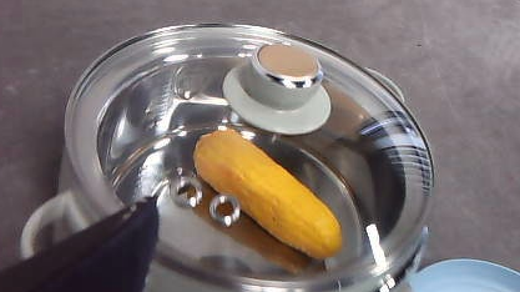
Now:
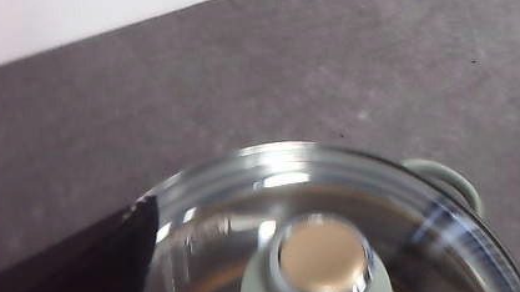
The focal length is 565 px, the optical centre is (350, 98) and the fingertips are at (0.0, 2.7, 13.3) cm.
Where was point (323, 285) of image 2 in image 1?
[284, 75]
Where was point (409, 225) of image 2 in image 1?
[347, 103]
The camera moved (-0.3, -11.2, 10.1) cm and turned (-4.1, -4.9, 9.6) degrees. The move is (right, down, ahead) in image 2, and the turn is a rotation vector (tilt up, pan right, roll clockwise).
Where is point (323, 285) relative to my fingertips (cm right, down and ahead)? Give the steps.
In image 1: (284, 75)
Lens distortion: small
Corrected for the turn = (284, 75) rotated by (4.1, 4.9, -9.6) degrees = (326, 42)
Parallax in y = 42 - 285 = -243 px
Pixels from centre = 42 - 98 = -56 px
Depth = (focal length * move down - pixels from centre * move ahead) / parallax = (565 * (-11.2) - (-56) * 10.1) / (-243) = (-6328 - (-565.6)) / (-243) = -5762.4 / (-243) = 23.7 cm
Right of the camera = (x - centre x) * depth / focal length = (323 - 350) * 23.7 / 565 = -1.1 cm
Down from the camera = (y - centre y) * depth / focal length = (285 - 98) * 23.7 / 565 = 7.8 cm
From the fingertips = (right, down, depth) - fingertips = (-1.1, 7.8, 23.7) - (0.0, 2.7, 13.3) = (-1.1, 5.1, 10.4) cm
If I closed now, would that point be between the fingertips? no
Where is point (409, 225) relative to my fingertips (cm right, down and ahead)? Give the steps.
In image 1: (347, 103)
Lens distortion: small
Corrected for the turn = (347, 103) rotated by (4.1, 4.9, -9.6) degrees = (393, 59)
Parallax in y = 59 - 225 = -166 px
Pixels from centre = 59 - 98 = -39 px
Depth = (focal length * move down - pixels from centre * move ahead) / parallax = (565 * (-11.2) - (-39) * 10.1) / (-166) = (-6328 - (-393.9)) / (-166) = -5934.1 / (-166) = 35.7 cm
Right of the camera = (x - centre x) * depth / focal length = (409 - 350) * 35.7 / 565 = 3.7 cm
Down from the camera = (y - centre y) * depth / focal length = (225 - 98) * 35.7 / 565 = 8.0 cm
From the fingertips = (right, down, depth) - fingertips = (3.7, 8.0, 35.7) - (0.0, 2.7, 13.3) = (3.7, 5.3, 22.4) cm
If I closed now, would that point be between the fingertips? no
